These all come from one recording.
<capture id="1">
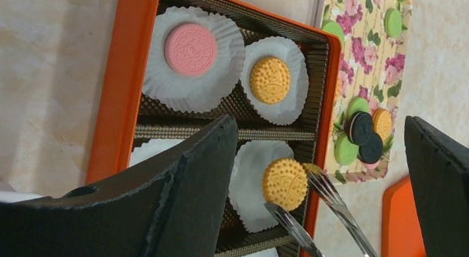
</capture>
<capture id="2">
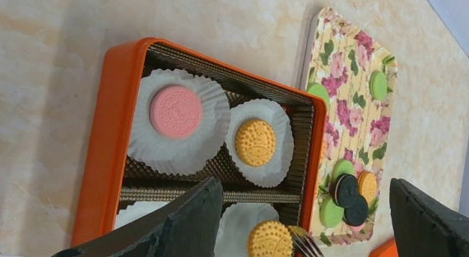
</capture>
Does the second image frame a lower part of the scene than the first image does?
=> no
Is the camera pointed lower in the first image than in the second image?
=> yes
